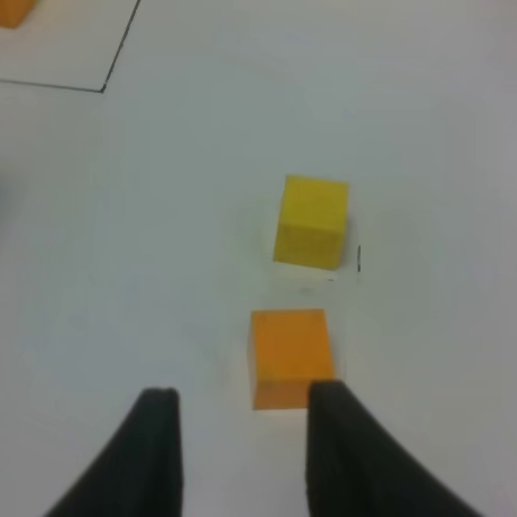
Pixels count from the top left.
Query: To pick up the yellow cube at <312, 220>, how wide is it across?
Result: 41 mm
Query: Across, is the orange cube at <291, 356> bigger than 20 mm? (Y/N)
Result: Y
Query: Estimate the camera's range to the yellow cube at <312, 220>.
Result: 416 mm
